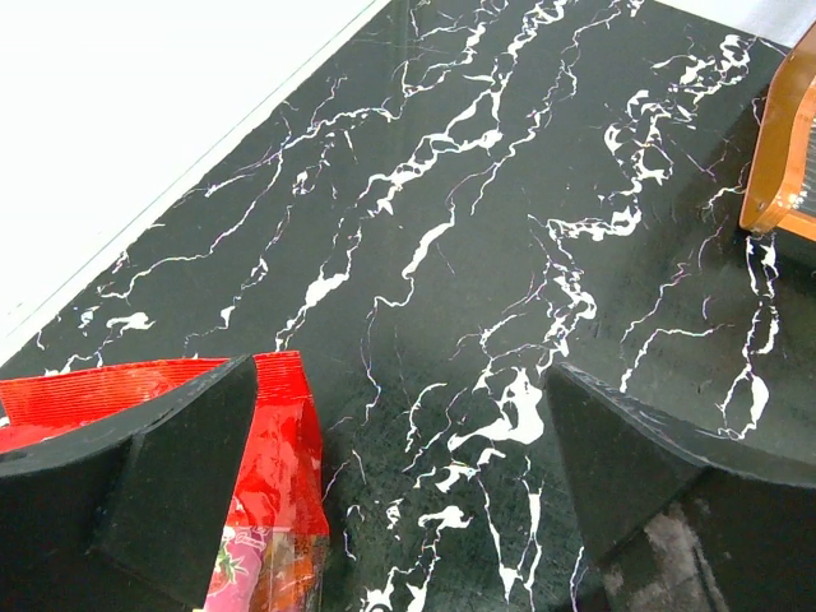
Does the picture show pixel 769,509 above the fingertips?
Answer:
no
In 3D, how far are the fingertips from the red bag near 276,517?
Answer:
3 inches
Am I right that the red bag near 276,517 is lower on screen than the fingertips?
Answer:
yes
